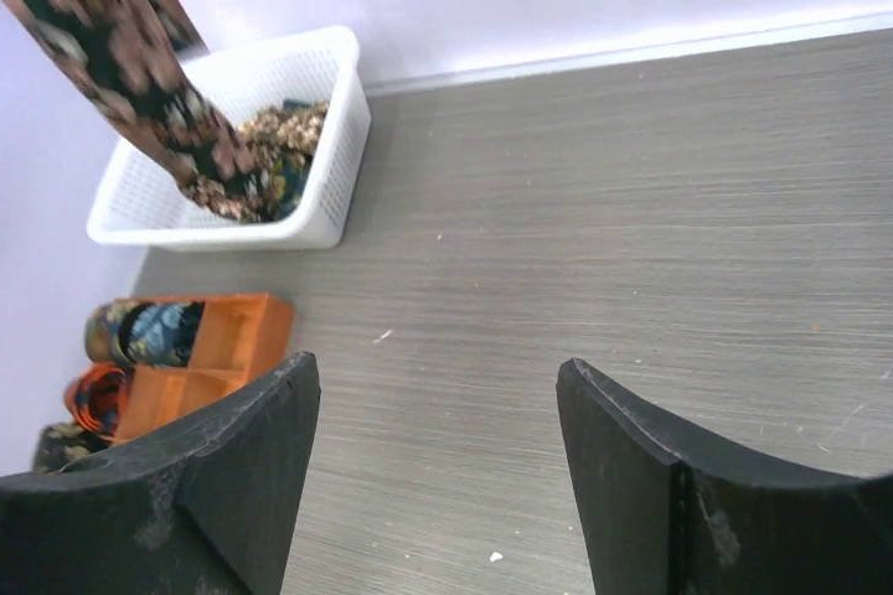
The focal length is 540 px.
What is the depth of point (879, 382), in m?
0.387
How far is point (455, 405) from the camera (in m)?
0.509
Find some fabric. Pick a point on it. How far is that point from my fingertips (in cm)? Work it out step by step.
Where the fingertips would meet: pixel (436, 369), depth ≈ 14.9 cm
Fabric: pixel (142, 331), depth ≈ 60.8 cm
Ahead = object depth - fingertip depth = 60.8 - 14.9 = 45.9 cm
Right of the fingertips ≈ -34.6 cm
Down from the fingertips ≈ 1.3 cm
Distance = √(ahead² + right² + down²) = √(45.9² + (-34.6)² + 1.3²) = 57.5 cm
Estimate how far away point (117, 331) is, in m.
0.622
